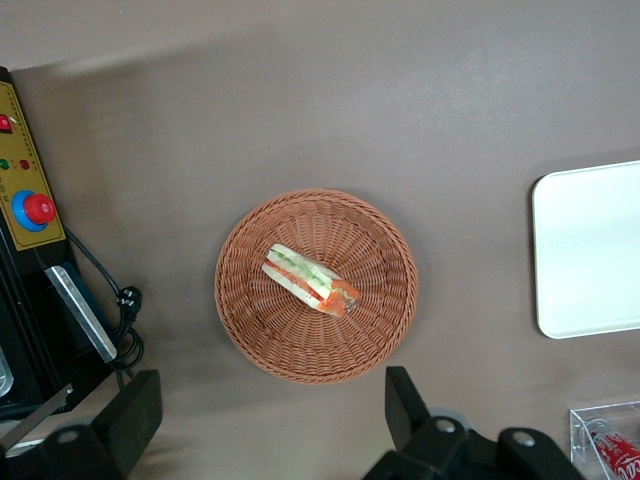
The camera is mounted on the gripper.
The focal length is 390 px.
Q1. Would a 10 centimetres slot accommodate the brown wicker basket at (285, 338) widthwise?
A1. no

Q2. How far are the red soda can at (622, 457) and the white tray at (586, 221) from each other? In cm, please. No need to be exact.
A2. 36 centimetres

